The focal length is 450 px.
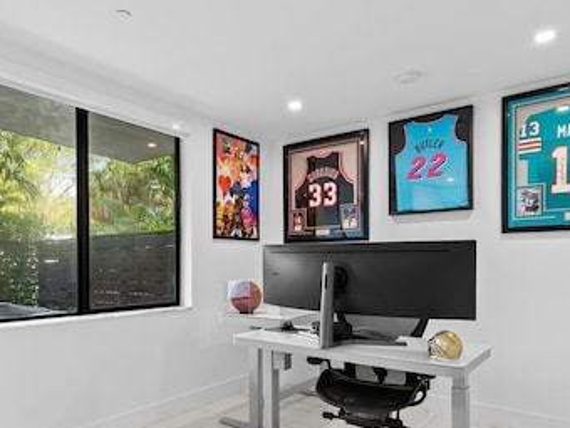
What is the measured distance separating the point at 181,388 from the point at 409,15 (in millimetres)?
2966

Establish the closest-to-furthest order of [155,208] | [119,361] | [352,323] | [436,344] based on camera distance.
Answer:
[436,344] < [352,323] < [119,361] < [155,208]

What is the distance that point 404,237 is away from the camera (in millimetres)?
3887

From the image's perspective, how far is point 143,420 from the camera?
9.96 feet

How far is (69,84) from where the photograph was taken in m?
2.84

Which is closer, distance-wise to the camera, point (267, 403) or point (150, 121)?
point (267, 403)

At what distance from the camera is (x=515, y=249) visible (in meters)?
3.44

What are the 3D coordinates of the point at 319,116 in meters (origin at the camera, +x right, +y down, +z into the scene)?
(0.27, -0.82, 4.05)

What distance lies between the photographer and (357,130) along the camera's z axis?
4.20m

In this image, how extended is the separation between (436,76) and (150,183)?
2.24 m

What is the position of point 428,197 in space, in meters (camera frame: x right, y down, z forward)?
(1.13, -0.11, 3.77)

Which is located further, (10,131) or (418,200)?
(418,200)

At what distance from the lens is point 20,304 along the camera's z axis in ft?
8.54

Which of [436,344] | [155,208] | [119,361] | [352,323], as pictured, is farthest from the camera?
[155,208]

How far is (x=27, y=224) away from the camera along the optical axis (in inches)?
106

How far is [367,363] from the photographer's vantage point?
6.89 feet

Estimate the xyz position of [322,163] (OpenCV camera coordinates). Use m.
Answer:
(0.33, -0.45, 4.38)

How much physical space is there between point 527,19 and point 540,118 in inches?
40.5

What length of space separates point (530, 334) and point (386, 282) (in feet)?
5.63

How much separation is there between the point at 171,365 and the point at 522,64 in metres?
3.21

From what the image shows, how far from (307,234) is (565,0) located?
8.40ft

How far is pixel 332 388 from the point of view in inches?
95.3
